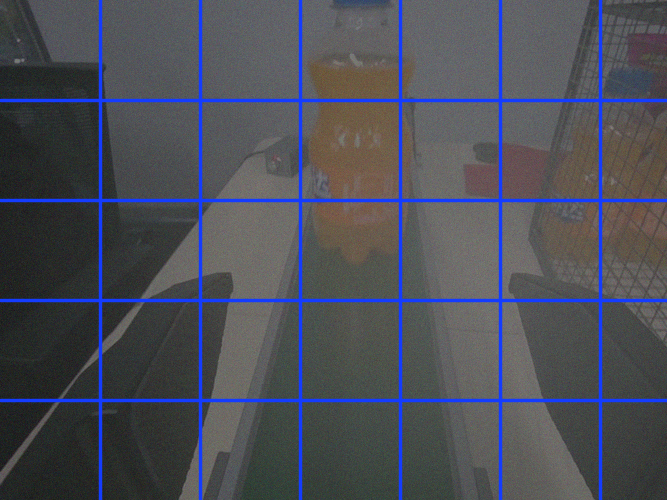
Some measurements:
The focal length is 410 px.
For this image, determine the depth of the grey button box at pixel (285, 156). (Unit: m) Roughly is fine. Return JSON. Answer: {"answer_m": 0.53}
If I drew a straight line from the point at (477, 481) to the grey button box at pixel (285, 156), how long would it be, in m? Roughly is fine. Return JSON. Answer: {"answer_m": 0.45}
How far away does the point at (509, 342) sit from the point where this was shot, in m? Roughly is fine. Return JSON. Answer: {"answer_m": 0.30}
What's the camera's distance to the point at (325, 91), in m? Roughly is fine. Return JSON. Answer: {"answer_m": 0.23}
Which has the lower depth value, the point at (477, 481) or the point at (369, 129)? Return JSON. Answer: {"answer": "point at (477, 481)"}
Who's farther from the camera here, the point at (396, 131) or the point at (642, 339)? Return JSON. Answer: {"answer": "point at (396, 131)"}
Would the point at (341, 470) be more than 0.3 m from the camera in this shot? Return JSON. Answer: {"answer": false}
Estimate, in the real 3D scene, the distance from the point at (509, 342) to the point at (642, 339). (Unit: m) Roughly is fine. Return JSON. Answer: {"answer_m": 0.25}
